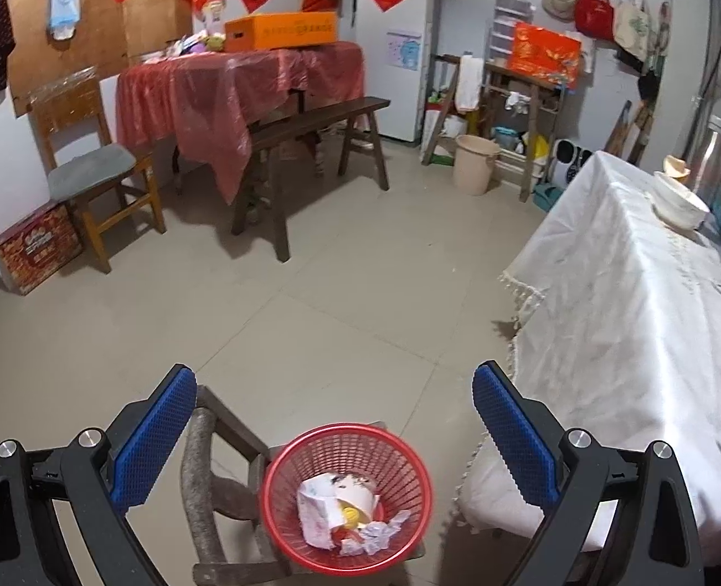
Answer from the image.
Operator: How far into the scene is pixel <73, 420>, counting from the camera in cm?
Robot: Close to 71.6 centimetres.
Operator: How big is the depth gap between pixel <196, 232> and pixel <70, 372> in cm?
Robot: Approximately 58.9 centimetres.
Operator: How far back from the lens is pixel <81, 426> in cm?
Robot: 71.0 centimetres, roughly.
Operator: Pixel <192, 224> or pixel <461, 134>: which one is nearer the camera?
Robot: That would be pixel <192, 224>.
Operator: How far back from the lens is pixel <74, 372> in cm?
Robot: The camera is 82.8 centimetres from pixel <74, 372>.
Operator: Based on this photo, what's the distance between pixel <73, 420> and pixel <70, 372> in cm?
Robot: Roughly 19.4 centimetres.
